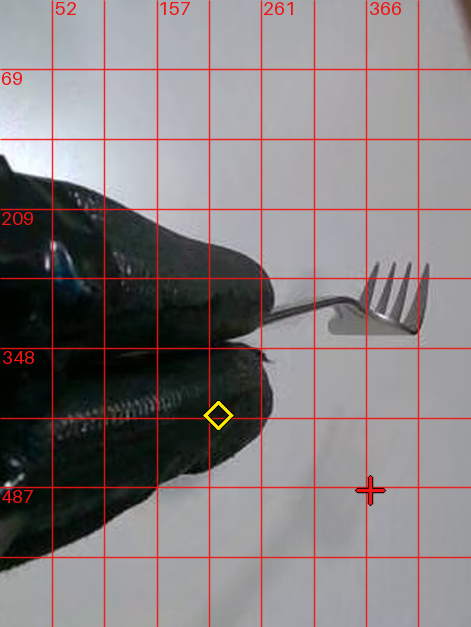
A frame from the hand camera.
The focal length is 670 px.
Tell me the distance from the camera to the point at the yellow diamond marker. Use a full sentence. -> As far as I can tell, the point at the yellow diamond marker is 3.2 in from the camera.
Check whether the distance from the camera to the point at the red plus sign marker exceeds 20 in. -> No.
